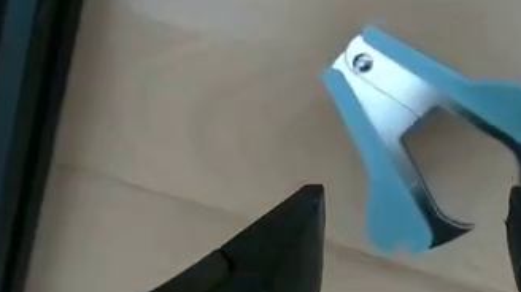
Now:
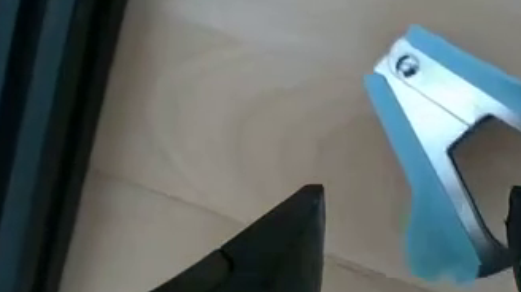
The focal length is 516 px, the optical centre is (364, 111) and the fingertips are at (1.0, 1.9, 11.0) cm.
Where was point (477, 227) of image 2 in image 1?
[426, 203]
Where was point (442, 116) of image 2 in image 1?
[395, 108]
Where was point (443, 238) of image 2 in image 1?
[398, 214]
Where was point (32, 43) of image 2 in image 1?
out of view
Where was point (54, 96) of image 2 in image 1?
[19, 94]
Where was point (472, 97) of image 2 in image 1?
[422, 91]
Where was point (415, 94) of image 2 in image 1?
[370, 88]
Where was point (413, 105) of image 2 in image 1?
[369, 98]
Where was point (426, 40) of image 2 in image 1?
[380, 39]
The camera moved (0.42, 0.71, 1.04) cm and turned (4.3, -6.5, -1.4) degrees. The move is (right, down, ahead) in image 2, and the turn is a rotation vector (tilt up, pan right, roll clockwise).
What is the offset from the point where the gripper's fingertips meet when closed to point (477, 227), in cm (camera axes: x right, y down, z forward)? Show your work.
Same point in image 1: (426, 203)
Lens distortion: small
Without the rotation = (426, 203) rotated by (-4.3, 6.5, 1.4) degrees = (485, 248)
Disparity in y = 248 - 227 = 21 px
Pixels from centre = 248 - 111 = 137 px
Depth = (focal length * move down - pixels from centre * move ahead) / disparity = (516 * 0.71 - 137 * 1.04) / 21 = (366.36 - 142.48) / 21 = 223.88 / 21 = 10.7 cm
Right of the camera = (x - centre x) * depth / focal length = (477 - 364) * 10.7 / 516 = 2.3 cm
Down from the camera = (y - centre y) * depth / focal length = (227 - 111) * 10.7 / 516 = 2.4 cm
Offset = (right, down, depth) - fingertips = (2.3, 2.4, 10.7) - (1.0, 1.9, 11.0) = (1.3, 0.5, -0.3) cm
Is that point where the fingertips would close? yes
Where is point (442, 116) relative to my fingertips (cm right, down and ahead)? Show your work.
Same point in image 1: (395, 108)
Lens distortion: small
Without the rotation = (395, 108) rotated by (-4.3, 6.5, 1.4) degrees = (454, 149)
Disparity in y = 149 - 116 = 33 px
Pixels from centre = 149 - 111 = 38 px
Depth = (focal length * move down - pixels from centre * move ahead) / disparity = (516 * 0.71 - 38 * 1.04) / 33 = (366.36 - 39.52) / 33 = 326.84 / 33 = 9.9 cm
Right of the camera = (x - centre x) * depth / focal length = (442 - 364) * 9.9 / 516 = 1.5 cm
Down from the camera = (y - centre y) * depth / focal length = (116 - 111) * 9.9 / 516 = 0.1 cm
Offset = (right, down, depth) - fingertips = (1.5, 0.1, 9.9) - (1.0, 1.9, 11.0) = (0.5, -1.8, -1.1) cm
Is that point where the fingertips would close? no
